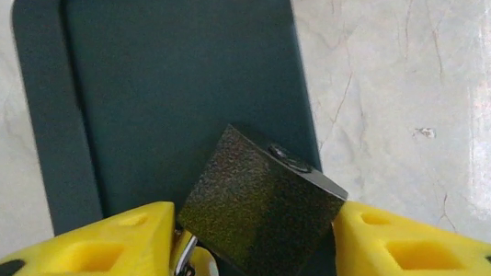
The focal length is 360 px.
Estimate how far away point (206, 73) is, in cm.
9.5
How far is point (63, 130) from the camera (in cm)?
10.2
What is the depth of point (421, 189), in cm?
20.8
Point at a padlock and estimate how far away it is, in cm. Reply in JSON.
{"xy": [261, 226], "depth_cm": 8.1}
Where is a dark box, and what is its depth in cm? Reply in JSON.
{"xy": [184, 85], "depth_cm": 9.7}
